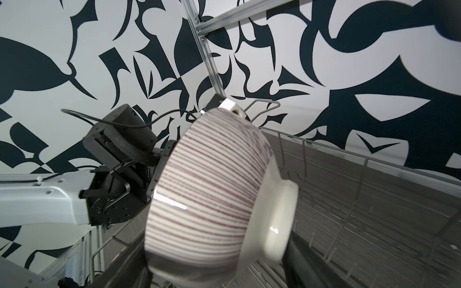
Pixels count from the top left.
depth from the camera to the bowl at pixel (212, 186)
Depth: 0.069 metres.

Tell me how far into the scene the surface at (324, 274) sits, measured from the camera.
Roughly 0.062 metres from the viewpoint.

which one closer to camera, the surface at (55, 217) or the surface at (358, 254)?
Looks like the surface at (55, 217).

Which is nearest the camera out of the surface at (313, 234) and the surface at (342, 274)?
The surface at (342, 274) is closer to the camera.

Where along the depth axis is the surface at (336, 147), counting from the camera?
Roughly 0.490 metres.

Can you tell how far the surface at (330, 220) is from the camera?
Roughly 0.369 metres from the viewpoint.

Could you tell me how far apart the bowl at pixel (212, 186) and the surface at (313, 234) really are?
0.396 metres

